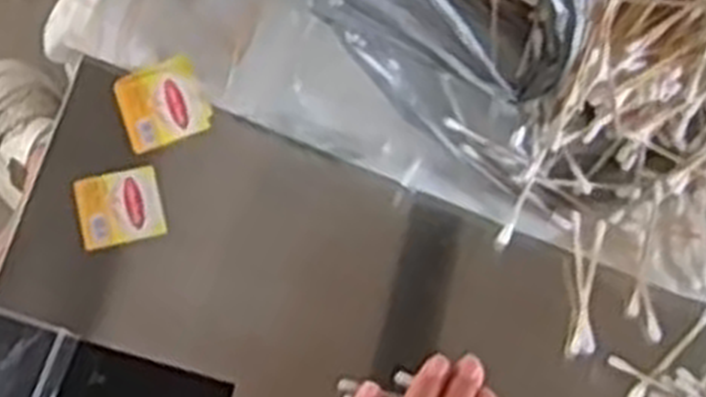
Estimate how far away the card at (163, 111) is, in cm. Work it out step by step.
Edges: (121, 120), (203, 90)
Actual size ≈ 4.8 cm
Size in pixels = √((203 - 121)² + (120 - 90)²) = 87 px
Focal length ≈ 1100 px
Depth = focal length · actual size / size in pixels = 1100 · 4.8 / 87 = 60.7 cm
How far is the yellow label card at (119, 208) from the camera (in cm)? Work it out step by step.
Edges: (76, 217), (161, 199)
Actual size ≈ 4.6 cm
Size in pixels = √((161 - 76)² + (217 - 199)²) = 87 px
Depth = focal length · actual size / size in pixels = 1100 · 4.6 / 87 = 58.2 cm
